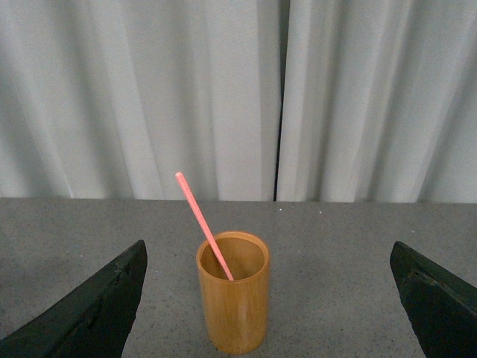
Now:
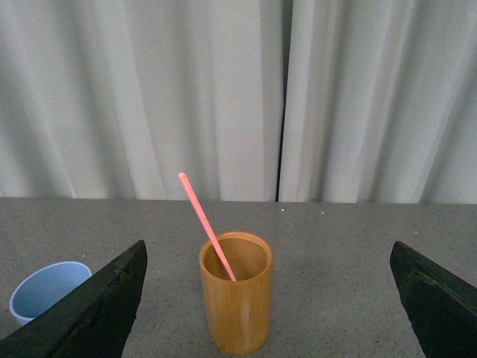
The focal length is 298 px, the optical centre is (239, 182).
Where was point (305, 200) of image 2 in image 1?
[303, 199]
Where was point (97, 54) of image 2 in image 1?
[94, 54]
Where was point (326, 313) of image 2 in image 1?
[324, 312]
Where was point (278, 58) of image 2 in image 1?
[275, 58]
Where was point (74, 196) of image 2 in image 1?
[72, 196]
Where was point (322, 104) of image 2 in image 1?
[319, 103]
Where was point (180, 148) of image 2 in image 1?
[178, 148]
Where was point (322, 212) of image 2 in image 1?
[320, 212]
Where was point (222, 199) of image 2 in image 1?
[220, 199]
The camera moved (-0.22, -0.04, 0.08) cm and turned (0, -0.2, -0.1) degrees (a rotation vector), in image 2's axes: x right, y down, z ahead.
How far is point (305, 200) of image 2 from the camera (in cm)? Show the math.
In image 1: (303, 199)
Lens distortion: small
With the camera's turn undone = (303, 199) rotated by (0, 0.2, 0.1) degrees = (304, 199)
Parallax in x = 304 − 305 = -1 px, too small to triangulate
Depth by eye ≈ 65.3 cm
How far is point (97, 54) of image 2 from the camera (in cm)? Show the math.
In image 1: (94, 54)
Lens distortion: small
With the camera's turn undone = (94, 54) rotated by (0, 0.2, 0.1) degrees = (96, 54)
Parallax in x = 96 − 97 = -1 px, too small to triangulate
Depth by eye ≈ 53.9 cm
